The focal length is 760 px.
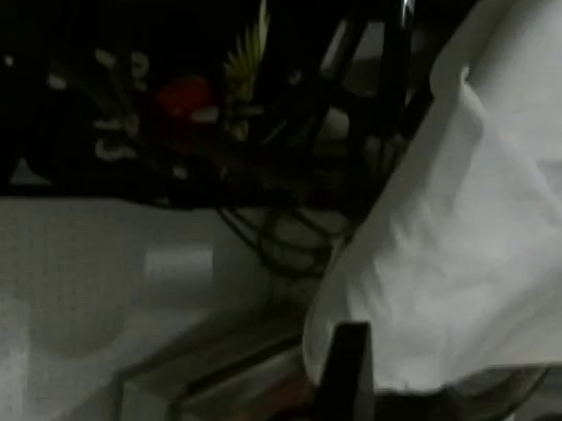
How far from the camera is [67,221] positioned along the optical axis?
1.145 metres

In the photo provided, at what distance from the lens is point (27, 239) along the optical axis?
1.115 meters

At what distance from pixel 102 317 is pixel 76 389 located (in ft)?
0.394

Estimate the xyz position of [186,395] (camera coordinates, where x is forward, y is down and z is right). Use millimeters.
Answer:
(1255, 298, -147)

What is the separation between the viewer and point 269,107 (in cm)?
108.1

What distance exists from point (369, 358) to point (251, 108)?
36.93 inches

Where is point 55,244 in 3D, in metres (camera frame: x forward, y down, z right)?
(1.144, 0.049, -0.307)

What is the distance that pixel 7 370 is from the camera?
1.157m

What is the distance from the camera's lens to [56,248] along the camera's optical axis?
1149 millimetres

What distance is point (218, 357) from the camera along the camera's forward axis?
1.375 metres

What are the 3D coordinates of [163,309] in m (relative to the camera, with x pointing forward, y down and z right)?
(1.315, 0.165, -0.188)

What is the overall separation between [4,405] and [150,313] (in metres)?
0.245

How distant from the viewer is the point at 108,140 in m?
1.052

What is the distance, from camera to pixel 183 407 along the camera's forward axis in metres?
1.230

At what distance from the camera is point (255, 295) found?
146.1cm
